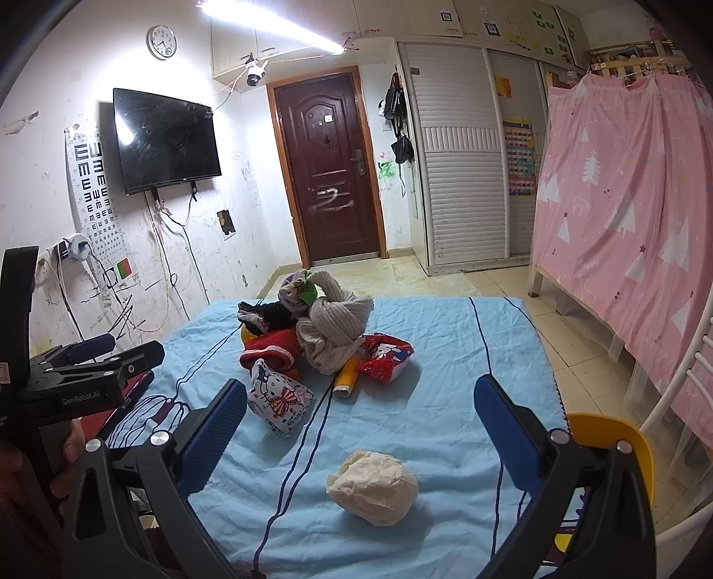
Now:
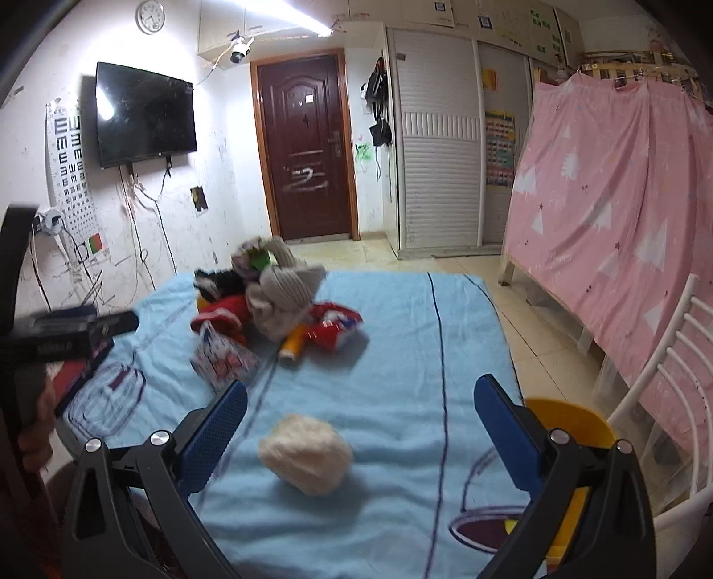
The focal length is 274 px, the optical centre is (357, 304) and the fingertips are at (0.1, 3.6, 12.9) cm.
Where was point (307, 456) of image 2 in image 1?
[378, 490]
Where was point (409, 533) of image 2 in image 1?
[469, 553]
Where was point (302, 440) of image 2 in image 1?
[372, 475]
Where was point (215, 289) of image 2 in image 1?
[262, 322]
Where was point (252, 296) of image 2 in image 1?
[303, 331]
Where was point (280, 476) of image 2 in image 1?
[349, 510]
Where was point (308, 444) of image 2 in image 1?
[377, 479]
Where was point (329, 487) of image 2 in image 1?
[398, 518]
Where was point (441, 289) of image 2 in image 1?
[484, 313]
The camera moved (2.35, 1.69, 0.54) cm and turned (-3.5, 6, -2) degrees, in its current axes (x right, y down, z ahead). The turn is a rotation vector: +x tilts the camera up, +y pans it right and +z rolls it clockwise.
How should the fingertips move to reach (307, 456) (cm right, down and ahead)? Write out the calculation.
In image 1: (378, 490)
Lens distortion: too large to triangulate
Depth ≈ 14.1 cm
Right of the camera ≈ -2.9 cm
Down from the camera ≈ 8.9 cm
Offset = (right, down, depth) − fingertips = (-2.9, 8.9, 14.1) − (0.1, 3.6, 12.9) = (-3.0, 5.3, 1.2) cm
Would closing now pinch that exact spot? no
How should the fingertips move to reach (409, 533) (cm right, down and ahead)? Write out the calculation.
In image 1: (469, 553)
Lens distortion: too large to triangulate
Depth ≈ 11.9 cm
Right of the camera ≈ 3.1 cm
Down from the camera ≈ 13.8 cm
Offset = (right, down, depth) − fingertips = (3.1, 13.8, 11.9) − (0.1, 3.6, 12.9) = (3.0, 10.2, -1.0) cm
Would closing now pinch that exact spot? no
